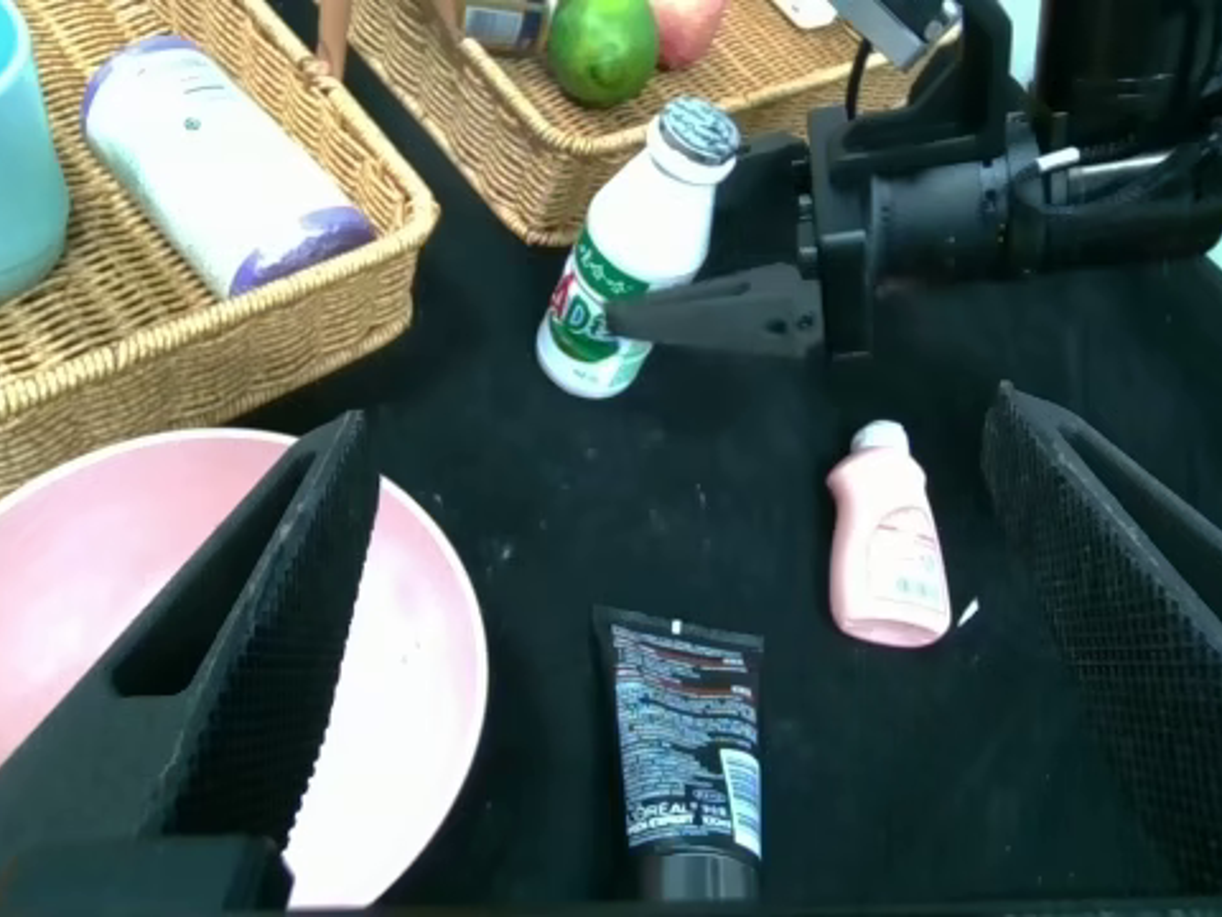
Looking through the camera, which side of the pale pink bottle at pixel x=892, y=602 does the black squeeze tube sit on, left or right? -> left
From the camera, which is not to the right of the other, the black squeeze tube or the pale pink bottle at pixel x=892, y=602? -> the black squeeze tube
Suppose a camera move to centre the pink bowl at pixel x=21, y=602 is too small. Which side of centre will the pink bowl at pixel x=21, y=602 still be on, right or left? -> left
